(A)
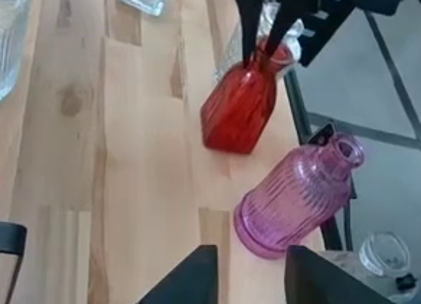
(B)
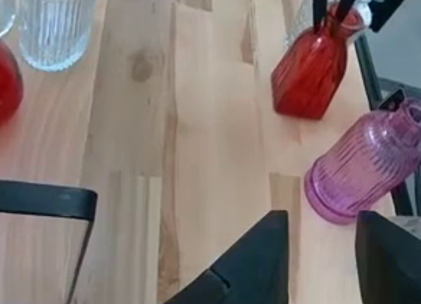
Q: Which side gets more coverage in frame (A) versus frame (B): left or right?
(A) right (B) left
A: A
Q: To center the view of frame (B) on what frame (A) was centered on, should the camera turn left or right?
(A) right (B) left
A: A
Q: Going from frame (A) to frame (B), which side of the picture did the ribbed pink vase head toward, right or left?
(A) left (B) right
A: B
